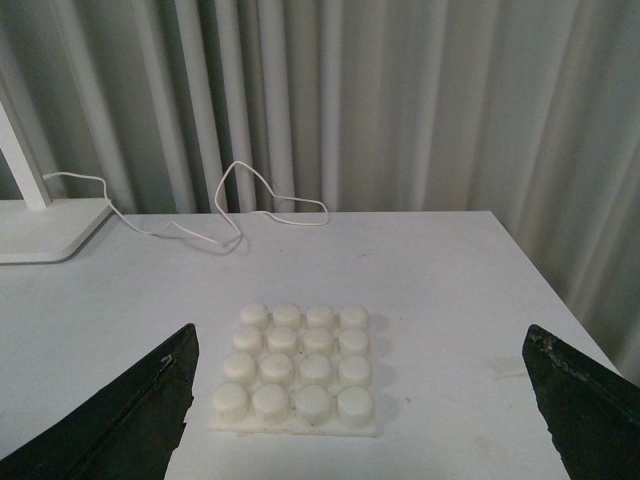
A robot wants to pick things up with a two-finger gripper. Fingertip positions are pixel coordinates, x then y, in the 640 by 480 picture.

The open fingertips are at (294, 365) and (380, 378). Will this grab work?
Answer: Yes

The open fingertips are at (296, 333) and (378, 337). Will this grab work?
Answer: No

